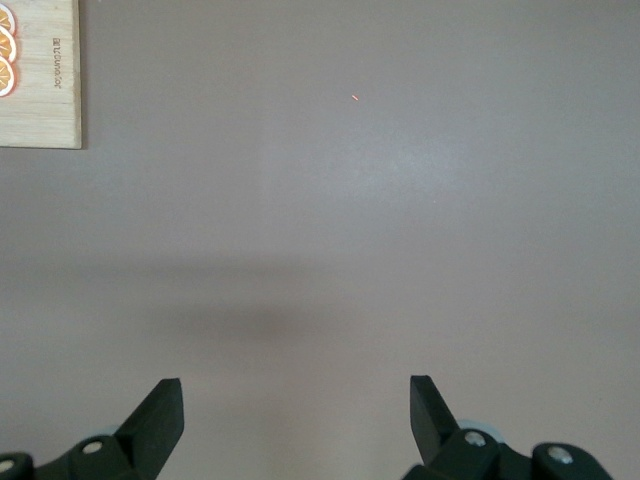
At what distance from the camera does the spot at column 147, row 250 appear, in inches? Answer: About 23.7 inches.
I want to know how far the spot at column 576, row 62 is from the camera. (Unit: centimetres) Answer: About 56.6 centimetres.
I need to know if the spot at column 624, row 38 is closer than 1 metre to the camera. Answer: Yep.
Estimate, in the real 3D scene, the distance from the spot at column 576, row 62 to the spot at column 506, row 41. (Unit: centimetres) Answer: About 10.9 centimetres.
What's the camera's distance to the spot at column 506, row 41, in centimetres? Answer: About 56.5 centimetres.
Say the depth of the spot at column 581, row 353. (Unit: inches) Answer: About 23.9 inches.
